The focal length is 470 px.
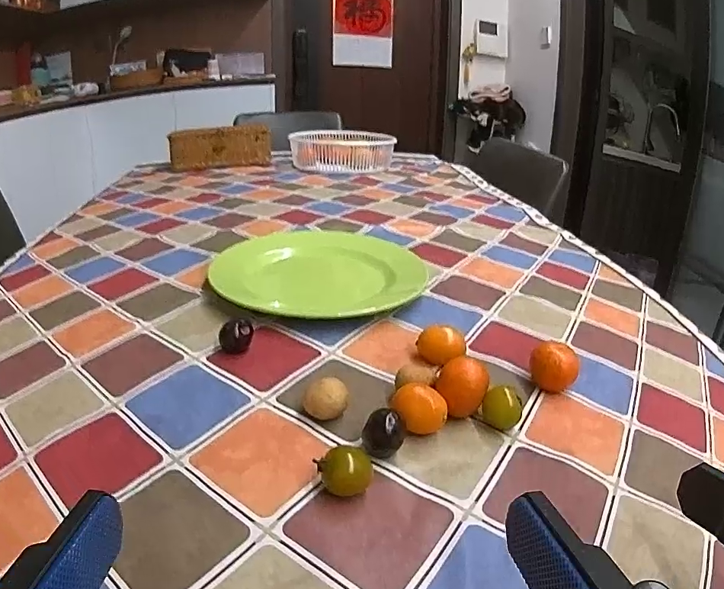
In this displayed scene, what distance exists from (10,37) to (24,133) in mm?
948

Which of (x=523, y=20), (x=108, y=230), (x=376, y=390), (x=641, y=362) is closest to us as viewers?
(x=376, y=390)

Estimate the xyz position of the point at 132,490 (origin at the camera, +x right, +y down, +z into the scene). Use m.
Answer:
(-0.127, 0.106, 0.222)

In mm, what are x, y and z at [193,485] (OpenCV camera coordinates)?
(-93, 104, 231)

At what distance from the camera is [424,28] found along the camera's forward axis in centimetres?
238.9

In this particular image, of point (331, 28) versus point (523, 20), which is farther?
point (331, 28)

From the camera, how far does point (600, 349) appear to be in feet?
1.309

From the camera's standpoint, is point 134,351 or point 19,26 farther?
point 19,26

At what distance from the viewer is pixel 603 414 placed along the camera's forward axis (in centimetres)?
31.2

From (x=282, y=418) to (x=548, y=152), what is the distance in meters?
2.143

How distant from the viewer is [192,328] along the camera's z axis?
388 mm

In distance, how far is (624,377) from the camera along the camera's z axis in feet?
1.180

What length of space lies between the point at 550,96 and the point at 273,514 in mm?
2264

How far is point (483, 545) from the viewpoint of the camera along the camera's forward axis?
207 mm

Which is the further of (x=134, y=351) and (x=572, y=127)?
(x=572, y=127)

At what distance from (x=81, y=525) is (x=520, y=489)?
9.25 inches

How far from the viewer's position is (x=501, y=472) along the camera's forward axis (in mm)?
257

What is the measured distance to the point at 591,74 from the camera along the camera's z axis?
6.005 ft

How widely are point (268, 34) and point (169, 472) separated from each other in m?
2.370

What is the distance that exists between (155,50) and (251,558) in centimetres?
248.1

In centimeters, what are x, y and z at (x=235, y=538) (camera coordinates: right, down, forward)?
(-6.1, 11.9, 20.2)

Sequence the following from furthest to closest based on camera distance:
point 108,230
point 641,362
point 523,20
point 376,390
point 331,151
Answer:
point 523,20 → point 331,151 → point 108,230 → point 641,362 → point 376,390

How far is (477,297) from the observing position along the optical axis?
47.6 cm
